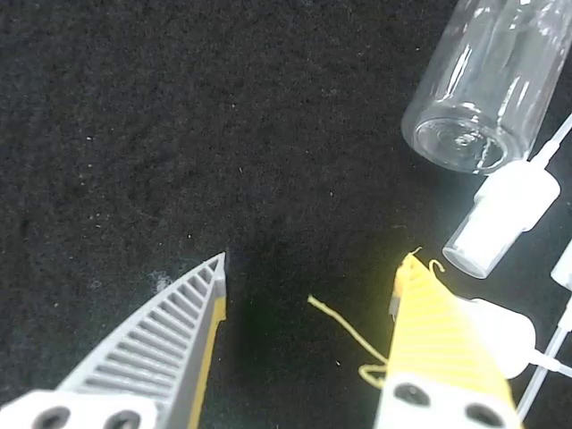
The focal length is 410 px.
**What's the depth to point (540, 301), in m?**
About 0.153 m.

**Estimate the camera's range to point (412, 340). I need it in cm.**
I'd estimate 9.5 cm.

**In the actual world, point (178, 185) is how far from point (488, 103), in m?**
Roughly 0.104 m in a straight line.

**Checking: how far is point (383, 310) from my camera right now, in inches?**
About 5.8 in.

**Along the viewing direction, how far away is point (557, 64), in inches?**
Point (557, 64) sits about 5.2 in away.

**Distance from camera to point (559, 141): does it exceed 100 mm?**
Yes.

